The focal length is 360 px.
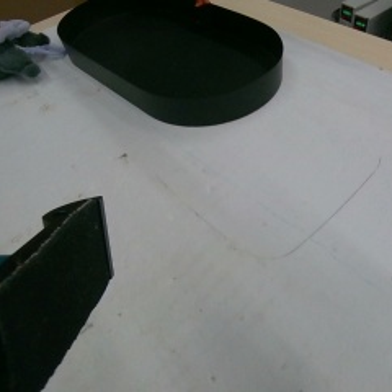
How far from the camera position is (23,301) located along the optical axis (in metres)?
0.064

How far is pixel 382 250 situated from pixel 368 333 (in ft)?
0.181

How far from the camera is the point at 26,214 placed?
0.287 m

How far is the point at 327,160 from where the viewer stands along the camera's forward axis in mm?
266

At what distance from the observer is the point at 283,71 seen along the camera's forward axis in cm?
35.5

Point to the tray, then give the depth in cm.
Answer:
[221,102], 29.7 cm

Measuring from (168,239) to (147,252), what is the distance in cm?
1.6

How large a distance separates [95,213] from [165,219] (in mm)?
171

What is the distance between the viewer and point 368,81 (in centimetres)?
32.1

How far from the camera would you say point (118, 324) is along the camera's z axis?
0.706 ft

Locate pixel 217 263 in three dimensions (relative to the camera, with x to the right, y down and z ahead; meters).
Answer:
(0.015, 0.043, 0.228)

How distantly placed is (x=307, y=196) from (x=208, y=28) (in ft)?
0.904

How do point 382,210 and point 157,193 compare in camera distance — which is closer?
point 382,210

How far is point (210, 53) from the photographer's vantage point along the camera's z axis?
0.395 meters

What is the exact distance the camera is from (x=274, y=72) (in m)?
0.310

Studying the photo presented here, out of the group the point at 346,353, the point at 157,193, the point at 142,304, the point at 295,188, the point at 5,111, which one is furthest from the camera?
the point at 5,111

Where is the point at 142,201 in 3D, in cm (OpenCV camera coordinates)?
(-3.9, 0.4, 27.3)

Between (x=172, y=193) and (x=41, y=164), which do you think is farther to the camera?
(x=41, y=164)
